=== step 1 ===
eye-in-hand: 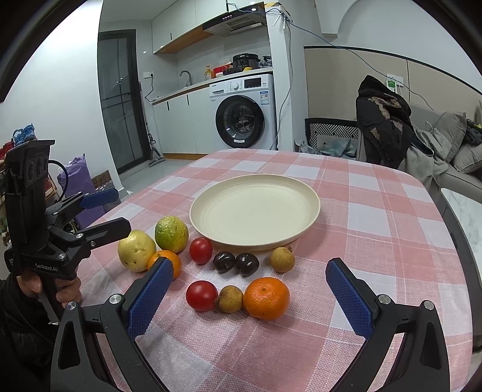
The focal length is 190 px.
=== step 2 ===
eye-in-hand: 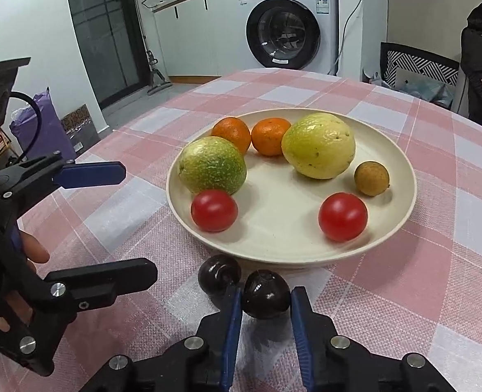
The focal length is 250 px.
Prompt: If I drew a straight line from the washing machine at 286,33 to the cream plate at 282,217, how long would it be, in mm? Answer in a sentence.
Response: It comes to 1528 mm.

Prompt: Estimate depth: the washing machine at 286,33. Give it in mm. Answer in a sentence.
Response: I'd estimate 1292 mm.

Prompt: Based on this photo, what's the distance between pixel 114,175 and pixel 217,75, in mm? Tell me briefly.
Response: Best guess: 2026 mm.

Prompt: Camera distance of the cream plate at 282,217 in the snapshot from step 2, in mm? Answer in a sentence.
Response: The depth is 187 mm.

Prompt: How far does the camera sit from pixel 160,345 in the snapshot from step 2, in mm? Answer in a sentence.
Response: Pixel 160,345 in the snapshot from step 2 sits about 127 mm away.

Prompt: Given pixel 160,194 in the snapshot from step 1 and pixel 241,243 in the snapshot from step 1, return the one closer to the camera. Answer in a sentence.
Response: Pixel 241,243 in the snapshot from step 1 is closest.

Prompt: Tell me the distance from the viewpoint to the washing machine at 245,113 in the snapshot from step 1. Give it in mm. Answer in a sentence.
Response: It's about 1494 mm away.

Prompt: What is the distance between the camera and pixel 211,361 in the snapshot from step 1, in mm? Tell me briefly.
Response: Around 119 mm.

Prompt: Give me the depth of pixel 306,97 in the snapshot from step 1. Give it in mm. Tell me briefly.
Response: Maybe 1586 mm.

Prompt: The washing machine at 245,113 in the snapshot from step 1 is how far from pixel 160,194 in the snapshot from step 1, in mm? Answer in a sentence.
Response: It comes to 1366 mm.

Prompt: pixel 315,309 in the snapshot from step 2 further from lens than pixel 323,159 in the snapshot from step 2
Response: No

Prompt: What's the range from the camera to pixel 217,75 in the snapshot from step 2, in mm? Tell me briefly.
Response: Looks like 1954 mm.

